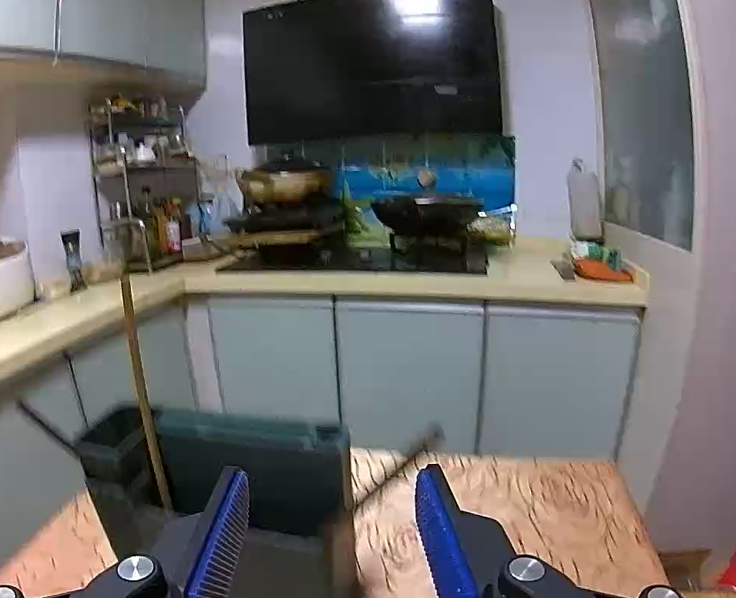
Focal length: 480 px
Input: depth from camera for the point at [383, 498]
Output: About 19.2 inches
Input: From the camera, how far is the point at [52, 261]?
Output: About 46.2 inches
Input: The point at [240, 408] — depth?
Output: About 51.9 inches
Input: Estimate the camera's range to the point at [428, 294].
Output: About 43.9 inches
Input: Estimate how far from the lens the point at [350, 396] is.
Output: About 48.1 inches
